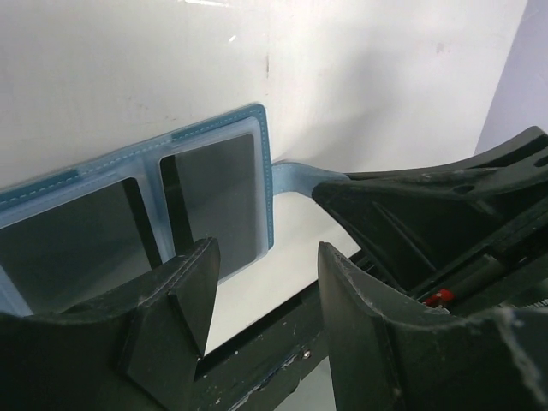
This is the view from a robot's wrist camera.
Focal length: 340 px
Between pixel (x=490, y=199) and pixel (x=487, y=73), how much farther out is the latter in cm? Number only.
31
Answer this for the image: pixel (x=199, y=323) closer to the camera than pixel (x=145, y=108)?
Yep.
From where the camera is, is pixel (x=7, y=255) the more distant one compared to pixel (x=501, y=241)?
Nope.
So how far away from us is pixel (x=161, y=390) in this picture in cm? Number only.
8
